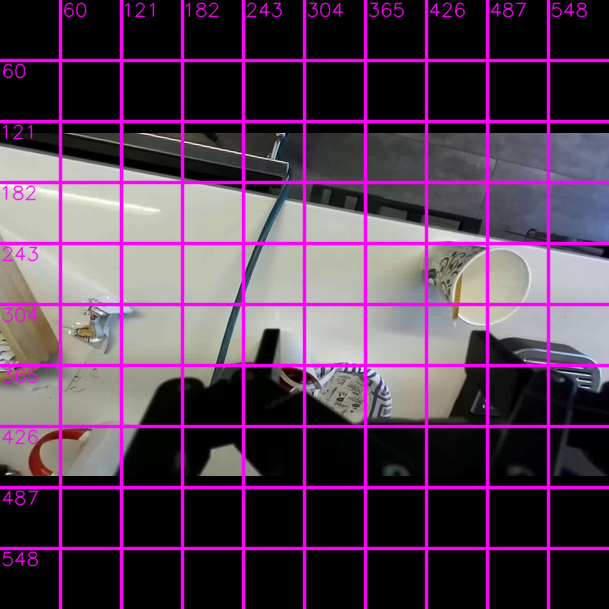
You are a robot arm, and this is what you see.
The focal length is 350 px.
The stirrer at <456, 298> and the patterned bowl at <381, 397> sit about 20.1cm from each other.
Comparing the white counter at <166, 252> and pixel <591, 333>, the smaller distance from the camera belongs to the white counter at <166, 252>.
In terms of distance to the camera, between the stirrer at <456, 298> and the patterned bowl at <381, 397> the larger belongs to the patterned bowl.
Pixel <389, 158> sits 126.1cm from the camera.
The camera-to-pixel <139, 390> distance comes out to 48.6cm.
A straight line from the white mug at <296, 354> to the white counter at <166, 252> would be 20.1cm long.
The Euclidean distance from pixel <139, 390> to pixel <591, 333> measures 68.4cm.
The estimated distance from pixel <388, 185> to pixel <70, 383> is 116.5cm.
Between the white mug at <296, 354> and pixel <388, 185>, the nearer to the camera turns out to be the white mug at <296, 354>.
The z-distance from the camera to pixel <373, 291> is 47.4cm.
